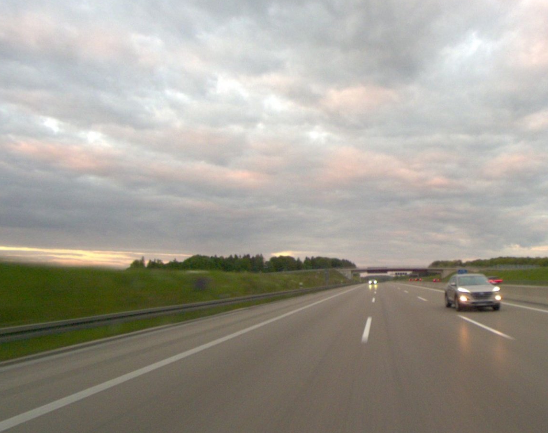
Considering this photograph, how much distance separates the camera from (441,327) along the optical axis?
41.6 feet

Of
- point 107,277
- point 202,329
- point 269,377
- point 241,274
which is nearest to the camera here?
point 269,377

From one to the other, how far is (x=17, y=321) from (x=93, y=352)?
3754 mm

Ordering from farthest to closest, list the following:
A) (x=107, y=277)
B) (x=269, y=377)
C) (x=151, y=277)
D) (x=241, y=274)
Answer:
(x=241, y=274) → (x=151, y=277) → (x=107, y=277) → (x=269, y=377)

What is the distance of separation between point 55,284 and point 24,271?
0.98 meters

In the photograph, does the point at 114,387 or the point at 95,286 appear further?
the point at 95,286

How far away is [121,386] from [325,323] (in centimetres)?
955

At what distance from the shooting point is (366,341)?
421 inches

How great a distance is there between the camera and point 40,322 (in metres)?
15.0

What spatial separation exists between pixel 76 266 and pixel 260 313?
806cm

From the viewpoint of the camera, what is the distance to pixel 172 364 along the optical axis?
31.0ft

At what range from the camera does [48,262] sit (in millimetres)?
19461

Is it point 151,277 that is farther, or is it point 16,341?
point 151,277

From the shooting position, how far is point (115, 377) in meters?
8.57

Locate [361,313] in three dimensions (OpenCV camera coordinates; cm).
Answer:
(407, 441, 1927)

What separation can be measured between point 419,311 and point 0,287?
15264mm

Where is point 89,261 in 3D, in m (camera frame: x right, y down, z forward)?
(-7.86, 2.18, 21.84)

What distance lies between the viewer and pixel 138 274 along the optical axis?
79.0 ft

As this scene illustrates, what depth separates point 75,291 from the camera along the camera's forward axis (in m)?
17.9

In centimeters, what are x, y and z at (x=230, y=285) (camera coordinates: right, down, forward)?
(-288, 528, 3405)

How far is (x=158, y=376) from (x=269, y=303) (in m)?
22.9

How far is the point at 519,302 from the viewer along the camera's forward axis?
816 inches

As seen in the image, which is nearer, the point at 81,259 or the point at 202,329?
the point at 202,329
